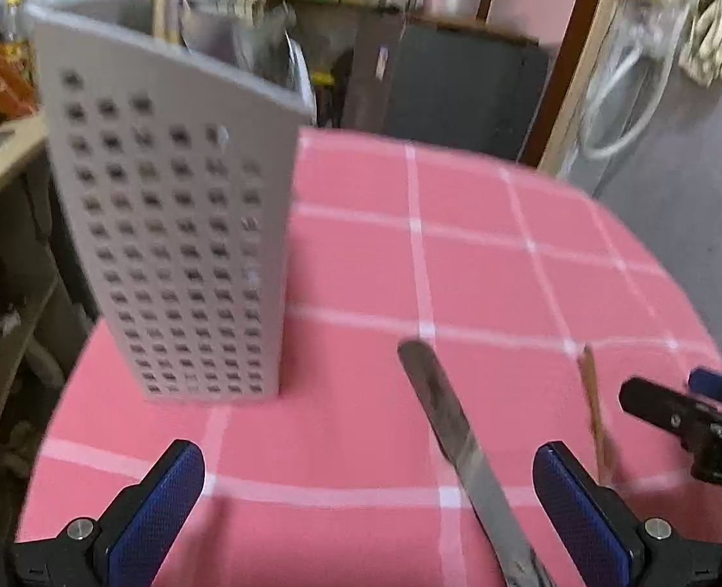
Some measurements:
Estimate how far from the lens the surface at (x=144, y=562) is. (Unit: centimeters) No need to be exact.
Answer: 6
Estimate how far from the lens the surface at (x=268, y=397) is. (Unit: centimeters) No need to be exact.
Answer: 17
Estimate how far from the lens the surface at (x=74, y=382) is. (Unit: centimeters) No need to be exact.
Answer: 16
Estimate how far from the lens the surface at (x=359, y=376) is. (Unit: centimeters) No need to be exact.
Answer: 20
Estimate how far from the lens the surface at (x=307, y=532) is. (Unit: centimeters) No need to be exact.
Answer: 13
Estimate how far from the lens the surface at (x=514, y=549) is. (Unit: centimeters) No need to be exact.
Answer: 13
